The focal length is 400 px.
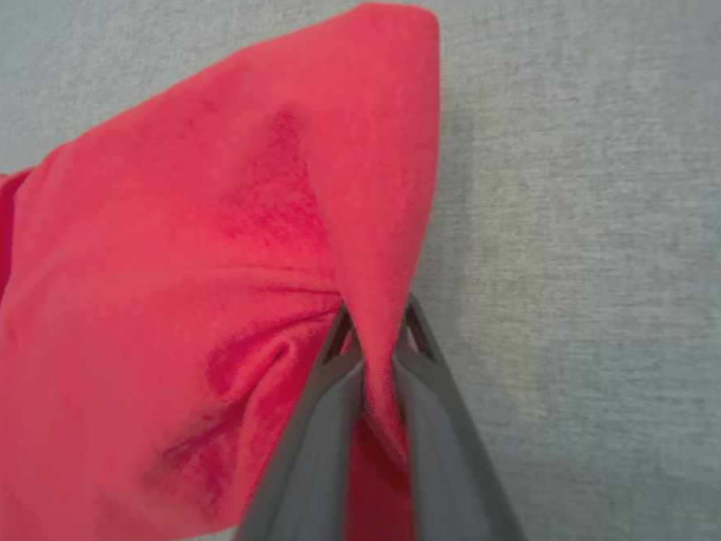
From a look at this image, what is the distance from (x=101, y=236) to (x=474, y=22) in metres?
0.154

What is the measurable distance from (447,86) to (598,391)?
0.345 ft

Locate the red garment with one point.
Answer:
(187, 303)

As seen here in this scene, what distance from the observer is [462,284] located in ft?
0.401

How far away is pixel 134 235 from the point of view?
0.143 m

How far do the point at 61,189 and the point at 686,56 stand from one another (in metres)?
0.221

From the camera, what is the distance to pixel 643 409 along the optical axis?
103mm

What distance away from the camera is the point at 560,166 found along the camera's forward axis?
118mm

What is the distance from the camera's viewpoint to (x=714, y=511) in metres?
0.096

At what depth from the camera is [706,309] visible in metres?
0.102

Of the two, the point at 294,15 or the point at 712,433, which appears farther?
the point at 294,15

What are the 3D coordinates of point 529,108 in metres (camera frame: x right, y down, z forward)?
(0.053, -0.051, 0.124)

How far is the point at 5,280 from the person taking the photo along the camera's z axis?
16.7cm

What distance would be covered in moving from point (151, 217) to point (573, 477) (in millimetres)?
157

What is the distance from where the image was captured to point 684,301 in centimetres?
10.3

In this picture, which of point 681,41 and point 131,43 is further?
point 131,43

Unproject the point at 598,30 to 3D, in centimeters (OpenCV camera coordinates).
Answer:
(7.5, -7.5, 12.1)

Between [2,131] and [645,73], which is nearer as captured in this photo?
[645,73]
